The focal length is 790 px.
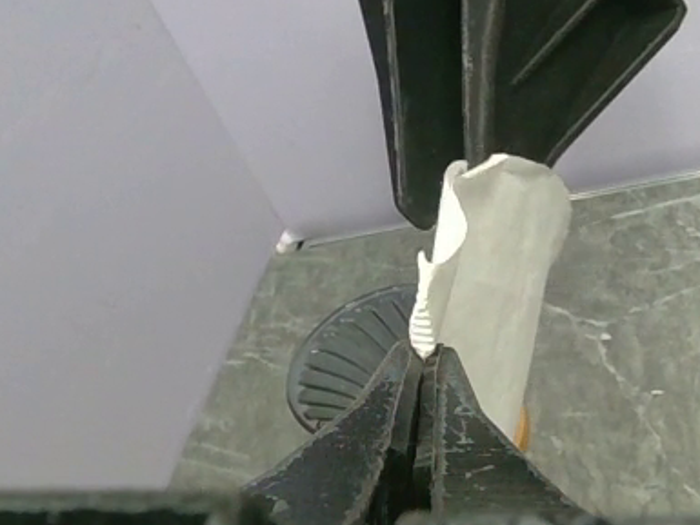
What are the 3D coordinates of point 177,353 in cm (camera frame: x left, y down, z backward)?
(15.9, 8.6, -76.6)

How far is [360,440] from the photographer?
0.095 m

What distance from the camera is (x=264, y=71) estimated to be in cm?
84.1

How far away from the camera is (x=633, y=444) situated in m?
0.543

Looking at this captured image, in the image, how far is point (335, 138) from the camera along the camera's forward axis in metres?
0.877

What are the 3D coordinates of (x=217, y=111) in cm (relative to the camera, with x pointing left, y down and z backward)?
(14.1, -16.5, -88.7)

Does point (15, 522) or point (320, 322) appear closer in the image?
point (15, 522)

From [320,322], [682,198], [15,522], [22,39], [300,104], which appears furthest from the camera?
[300,104]

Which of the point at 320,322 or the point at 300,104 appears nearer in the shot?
the point at 320,322

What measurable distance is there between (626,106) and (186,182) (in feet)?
1.480

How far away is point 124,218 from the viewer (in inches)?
28.97

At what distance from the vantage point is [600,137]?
2.604ft

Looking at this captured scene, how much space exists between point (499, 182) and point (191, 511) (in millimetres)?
146

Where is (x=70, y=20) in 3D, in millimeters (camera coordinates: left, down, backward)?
(239, -209, -717)

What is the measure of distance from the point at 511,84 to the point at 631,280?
515mm

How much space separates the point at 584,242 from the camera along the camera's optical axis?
72.7cm

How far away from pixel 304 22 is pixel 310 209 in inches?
9.29

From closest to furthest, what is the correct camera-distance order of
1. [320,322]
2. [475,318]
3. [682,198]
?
1. [475,318]
2. [682,198]
3. [320,322]

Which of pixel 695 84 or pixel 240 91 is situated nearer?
pixel 695 84

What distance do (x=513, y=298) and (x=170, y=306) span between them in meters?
0.625

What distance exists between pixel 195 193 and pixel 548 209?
68.5cm

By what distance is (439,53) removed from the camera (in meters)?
0.224

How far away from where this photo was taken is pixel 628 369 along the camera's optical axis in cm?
59.5
